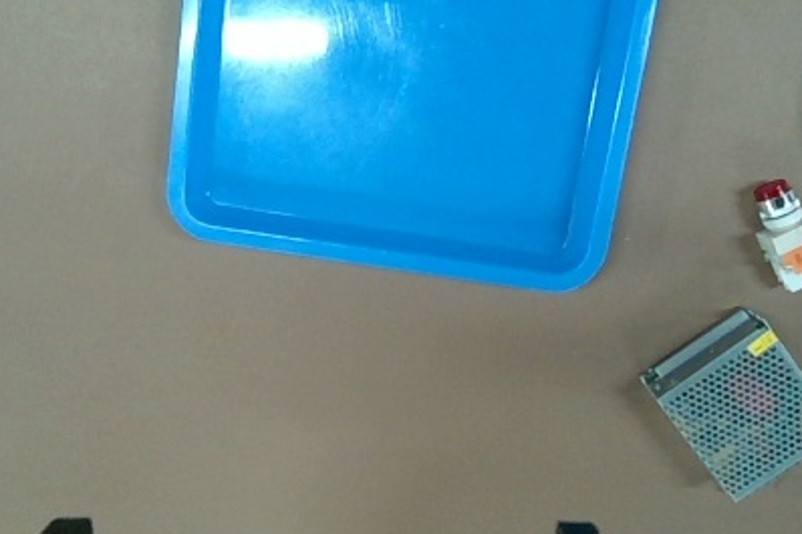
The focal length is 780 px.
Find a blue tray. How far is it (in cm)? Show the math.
Location: (410, 69)
Edges: (180, 51), (633, 113)
Size in pixels = √((633 − 180)² + (113 − 51)²) = 457 px
Physical size ≈ 33.1 cm
Distance from the camera = focal length × physical size ÷ size in pixels = 780 × 33.1 ÷ 457 = 56.5 cm
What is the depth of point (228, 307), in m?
0.635
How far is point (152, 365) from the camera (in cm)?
64.9
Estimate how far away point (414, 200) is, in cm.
61.0
